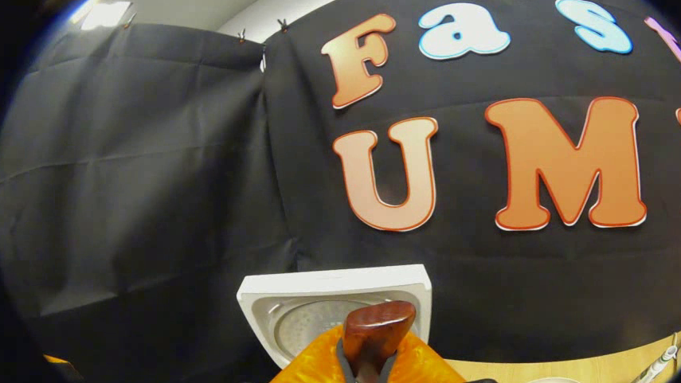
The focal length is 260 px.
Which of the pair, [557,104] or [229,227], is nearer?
[557,104]

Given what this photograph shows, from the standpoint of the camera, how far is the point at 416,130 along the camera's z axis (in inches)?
23.41

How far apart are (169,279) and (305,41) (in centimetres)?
105.0

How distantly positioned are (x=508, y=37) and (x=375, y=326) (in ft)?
2.351

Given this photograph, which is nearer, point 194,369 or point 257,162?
point 194,369

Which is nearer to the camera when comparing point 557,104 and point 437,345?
point 557,104

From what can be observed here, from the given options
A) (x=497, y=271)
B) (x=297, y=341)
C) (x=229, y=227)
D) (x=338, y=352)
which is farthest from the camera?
(x=229, y=227)

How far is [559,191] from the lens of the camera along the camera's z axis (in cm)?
38.8

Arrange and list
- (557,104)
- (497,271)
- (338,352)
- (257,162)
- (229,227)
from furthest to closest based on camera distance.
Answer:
(257,162)
(229,227)
(497,271)
(557,104)
(338,352)

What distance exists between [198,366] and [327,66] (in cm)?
119.5

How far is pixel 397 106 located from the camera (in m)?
0.628

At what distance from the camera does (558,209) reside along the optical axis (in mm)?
391

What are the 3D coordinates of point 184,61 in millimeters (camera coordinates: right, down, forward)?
(-590, -554, 690)

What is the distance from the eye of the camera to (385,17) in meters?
0.615

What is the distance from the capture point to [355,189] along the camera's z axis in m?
0.738

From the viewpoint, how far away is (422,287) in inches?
9.21

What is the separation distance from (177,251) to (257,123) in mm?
603

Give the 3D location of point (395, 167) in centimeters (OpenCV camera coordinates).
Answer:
(14.2, -7.2, 64.6)

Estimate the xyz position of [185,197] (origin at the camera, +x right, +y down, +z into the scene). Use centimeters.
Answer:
(-46.9, 1.3, 66.2)

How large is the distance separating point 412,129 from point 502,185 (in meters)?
0.268

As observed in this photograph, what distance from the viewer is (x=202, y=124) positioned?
749 millimetres

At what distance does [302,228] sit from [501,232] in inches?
25.94

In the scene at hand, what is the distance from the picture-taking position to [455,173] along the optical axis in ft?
1.784
